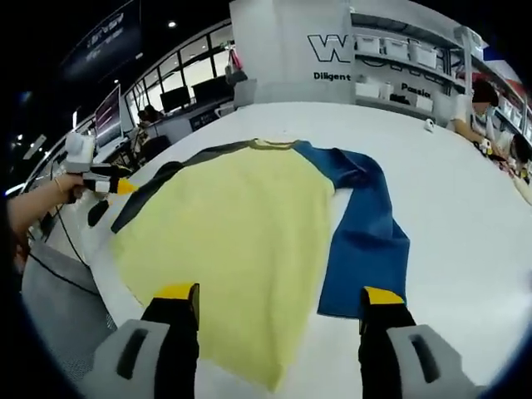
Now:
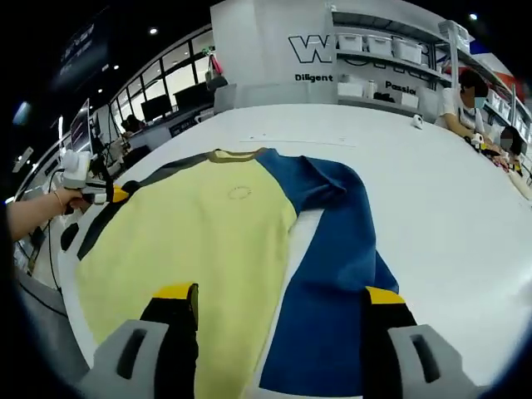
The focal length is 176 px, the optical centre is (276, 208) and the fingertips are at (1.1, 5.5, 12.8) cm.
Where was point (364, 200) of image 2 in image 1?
[383, 183]
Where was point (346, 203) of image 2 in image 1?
[369, 184]
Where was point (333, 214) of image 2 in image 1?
[361, 192]
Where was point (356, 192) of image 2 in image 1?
[376, 177]
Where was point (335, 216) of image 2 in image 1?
[362, 192]
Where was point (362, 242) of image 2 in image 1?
[383, 210]
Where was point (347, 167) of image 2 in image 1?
[369, 158]
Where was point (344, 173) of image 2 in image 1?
[368, 162]
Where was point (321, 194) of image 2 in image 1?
[351, 176]
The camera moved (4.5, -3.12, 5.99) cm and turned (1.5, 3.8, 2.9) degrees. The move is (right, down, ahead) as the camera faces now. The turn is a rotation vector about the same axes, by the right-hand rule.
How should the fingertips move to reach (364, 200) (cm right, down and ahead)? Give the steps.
In image 1: (383, 183)
Lens distortion: too large to triangulate
Estimated depth ≈ 17.6 cm
Right of the camera ≈ 9.7 cm
Down from the camera ≈ -0.8 cm
Offset = (right, down, depth) - fingertips = (9.7, -0.8, 17.6) - (1.1, 5.5, 12.8) = (8.6, -6.3, 4.8) cm
Would closing now pinch that exact spot? no
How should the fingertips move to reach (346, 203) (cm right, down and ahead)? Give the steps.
In image 1: (369, 184)
Lens distortion: too large to triangulate
Estimated depth ≈ 18.5 cm
Right of the camera ≈ 7.8 cm
Down from the camera ≈ -0.6 cm
Offset = (right, down, depth) - fingertips = (7.8, -0.6, 18.5) - (1.1, 5.5, 12.8) = (6.7, -6.1, 5.7) cm
Would closing now pinch that exact spot? no
